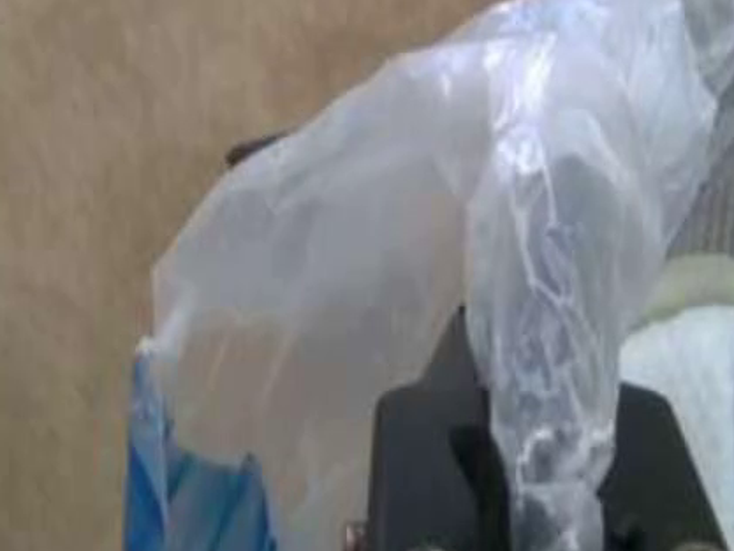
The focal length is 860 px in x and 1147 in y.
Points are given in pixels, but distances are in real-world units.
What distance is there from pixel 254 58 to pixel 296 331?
0.581 m

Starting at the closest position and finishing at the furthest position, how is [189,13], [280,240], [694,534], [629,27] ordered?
[694,534]
[629,27]
[280,240]
[189,13]

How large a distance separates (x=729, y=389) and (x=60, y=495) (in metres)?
0.397

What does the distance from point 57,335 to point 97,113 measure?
0.483 feet

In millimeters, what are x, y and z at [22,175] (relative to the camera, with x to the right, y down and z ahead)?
(-218, -47, 573)

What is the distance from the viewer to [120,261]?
22.43 inches

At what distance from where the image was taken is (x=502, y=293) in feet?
0.355

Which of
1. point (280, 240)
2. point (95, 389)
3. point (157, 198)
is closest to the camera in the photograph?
point (280, 240)

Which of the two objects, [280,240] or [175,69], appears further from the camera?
[175,69]

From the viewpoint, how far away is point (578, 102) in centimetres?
11.4

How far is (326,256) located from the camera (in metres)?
0.151

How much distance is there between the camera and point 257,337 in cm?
16.3

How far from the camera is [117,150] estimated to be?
61.4cm

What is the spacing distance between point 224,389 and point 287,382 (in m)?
0.015

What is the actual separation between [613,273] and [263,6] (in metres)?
0.675

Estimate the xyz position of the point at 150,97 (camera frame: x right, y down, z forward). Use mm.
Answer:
(-154, -95, 650)

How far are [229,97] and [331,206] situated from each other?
0.550m

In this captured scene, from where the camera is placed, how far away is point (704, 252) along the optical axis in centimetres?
18.0

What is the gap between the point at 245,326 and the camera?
164mm

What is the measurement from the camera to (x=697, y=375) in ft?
0.561

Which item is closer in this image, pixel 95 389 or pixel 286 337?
pixel 286 337

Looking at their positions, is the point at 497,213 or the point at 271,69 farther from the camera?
the point at 271,69

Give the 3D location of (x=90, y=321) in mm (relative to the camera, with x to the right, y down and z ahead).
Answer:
(-167, 22, 540)
